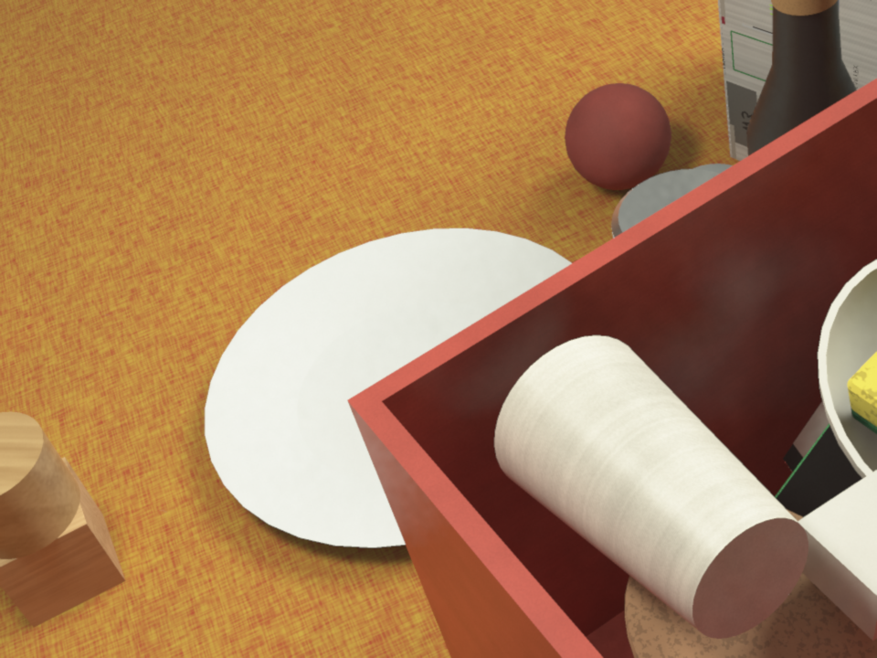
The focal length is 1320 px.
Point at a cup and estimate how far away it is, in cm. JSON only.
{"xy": [649, 485], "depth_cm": 42.5}
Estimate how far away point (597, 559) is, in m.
0.605
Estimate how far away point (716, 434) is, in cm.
60.2
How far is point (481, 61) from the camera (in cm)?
100.3
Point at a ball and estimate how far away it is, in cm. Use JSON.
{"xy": [618, 136], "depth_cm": 81.6}
